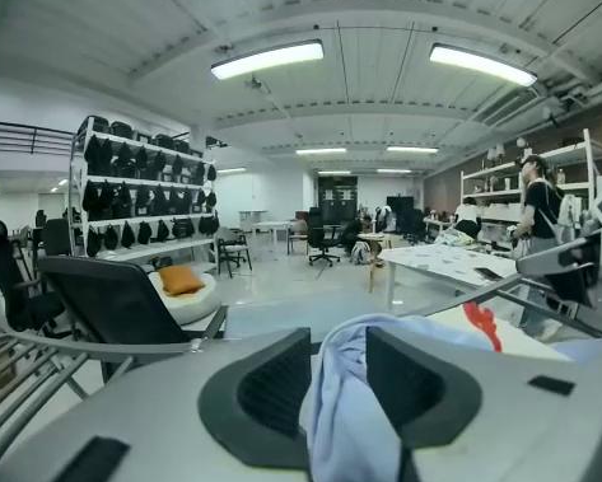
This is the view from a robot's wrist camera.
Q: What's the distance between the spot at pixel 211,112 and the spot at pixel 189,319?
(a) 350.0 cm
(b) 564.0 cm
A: a
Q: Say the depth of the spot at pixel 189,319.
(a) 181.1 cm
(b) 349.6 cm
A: a
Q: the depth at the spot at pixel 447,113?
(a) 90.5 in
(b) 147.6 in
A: a
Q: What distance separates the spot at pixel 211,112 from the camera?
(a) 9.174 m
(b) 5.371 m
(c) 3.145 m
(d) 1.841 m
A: c
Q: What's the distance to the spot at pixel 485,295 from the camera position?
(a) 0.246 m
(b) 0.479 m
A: a
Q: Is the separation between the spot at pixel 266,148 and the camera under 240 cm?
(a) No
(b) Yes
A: a
